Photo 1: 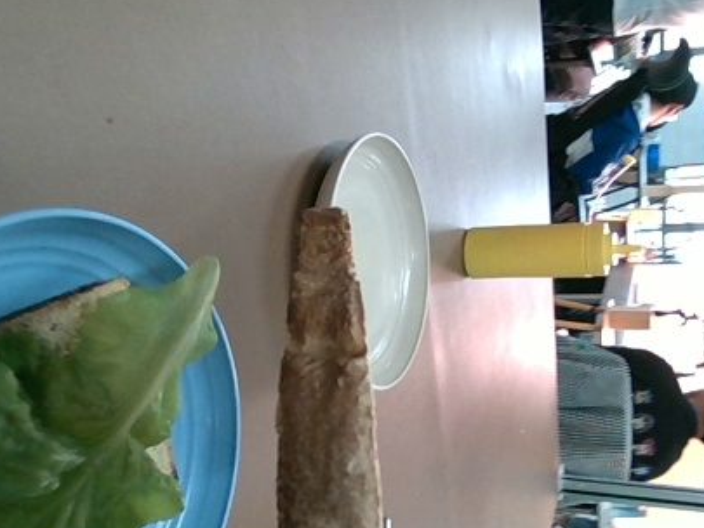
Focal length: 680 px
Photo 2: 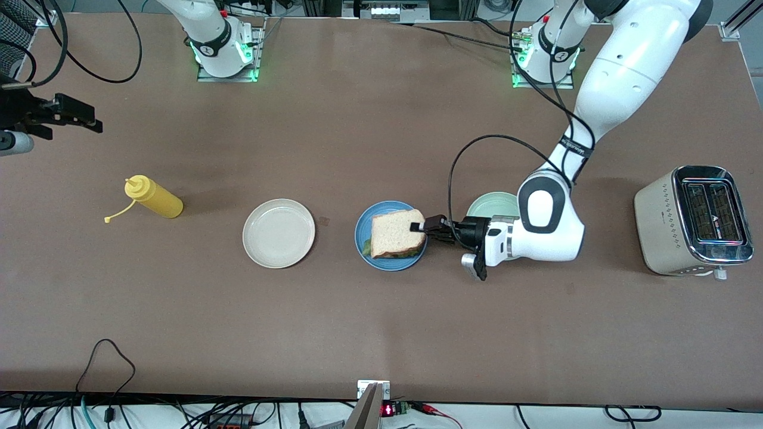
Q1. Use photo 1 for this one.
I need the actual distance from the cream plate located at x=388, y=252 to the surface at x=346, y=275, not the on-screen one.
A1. I get 46.5 cm.

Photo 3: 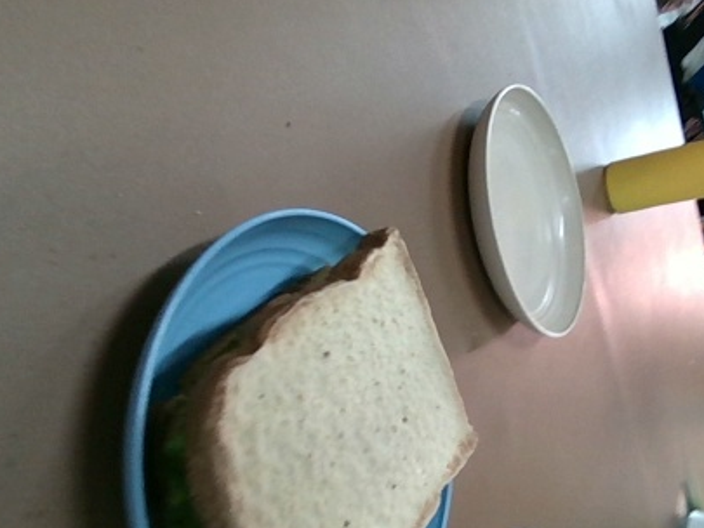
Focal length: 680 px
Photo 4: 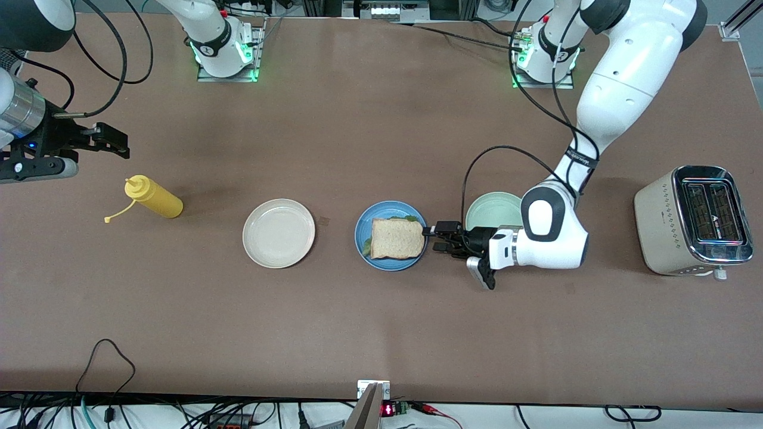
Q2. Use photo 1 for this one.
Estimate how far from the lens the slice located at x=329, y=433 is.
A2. It's 12.0 cm away.

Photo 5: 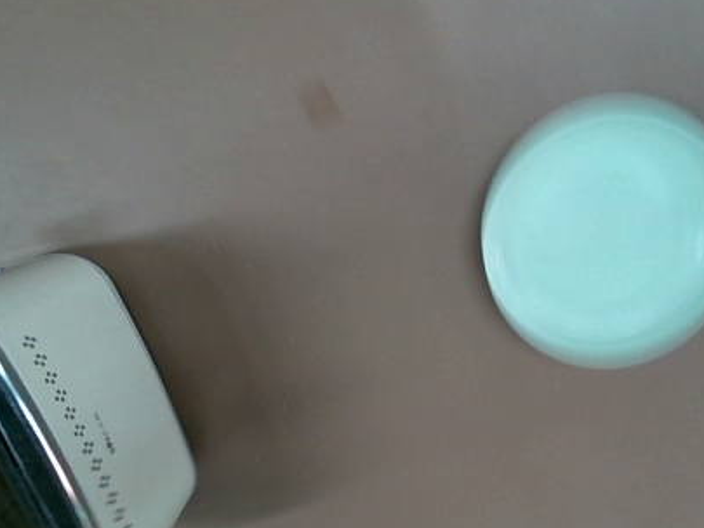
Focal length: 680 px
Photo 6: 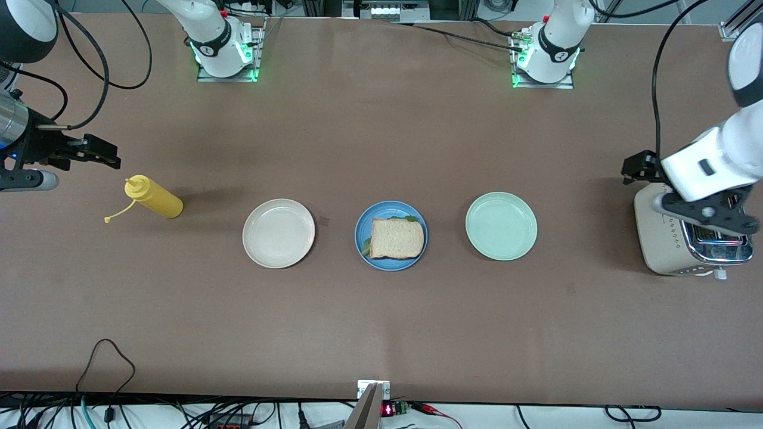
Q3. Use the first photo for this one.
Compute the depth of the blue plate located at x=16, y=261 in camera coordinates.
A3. Estimated at 26.4 cm.

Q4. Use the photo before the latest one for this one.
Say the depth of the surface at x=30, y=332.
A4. Somewhere near 43.7 cm.

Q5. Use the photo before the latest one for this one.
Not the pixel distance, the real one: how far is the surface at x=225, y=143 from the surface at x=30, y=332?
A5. Around 20.5 cm, point to point.

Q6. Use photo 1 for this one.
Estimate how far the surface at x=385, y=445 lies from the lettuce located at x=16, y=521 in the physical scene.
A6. Close to 41.4 cm.

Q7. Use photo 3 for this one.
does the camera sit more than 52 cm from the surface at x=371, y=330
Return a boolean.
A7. False

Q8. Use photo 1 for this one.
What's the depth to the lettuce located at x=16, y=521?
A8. The lettuce located at x=16, y=521 sits about 22.7 cm away.

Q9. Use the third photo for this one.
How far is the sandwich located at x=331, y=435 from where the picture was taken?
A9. The sandwich located at x=331, y=435 sits about 24.8 cm away.

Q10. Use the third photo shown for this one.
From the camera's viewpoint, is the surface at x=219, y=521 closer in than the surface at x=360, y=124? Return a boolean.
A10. True

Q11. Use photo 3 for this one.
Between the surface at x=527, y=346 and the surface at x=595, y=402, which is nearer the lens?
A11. Should be the surface at x=527, y=346.

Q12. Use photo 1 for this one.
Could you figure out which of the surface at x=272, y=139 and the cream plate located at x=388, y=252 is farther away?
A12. The cream plate located at x=388, y=252 is further away.

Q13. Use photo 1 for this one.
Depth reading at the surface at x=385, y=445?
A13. Roughly 60.7 cm from the viewpoint.

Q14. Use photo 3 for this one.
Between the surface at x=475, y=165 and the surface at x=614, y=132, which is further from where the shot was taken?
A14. The surface at x=614, y=132, I'd say.

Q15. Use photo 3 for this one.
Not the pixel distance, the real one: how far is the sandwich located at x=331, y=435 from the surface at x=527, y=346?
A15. The distance is about 33.3 cm.

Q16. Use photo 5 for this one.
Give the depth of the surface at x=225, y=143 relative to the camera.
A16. Close to 54.5 cm.

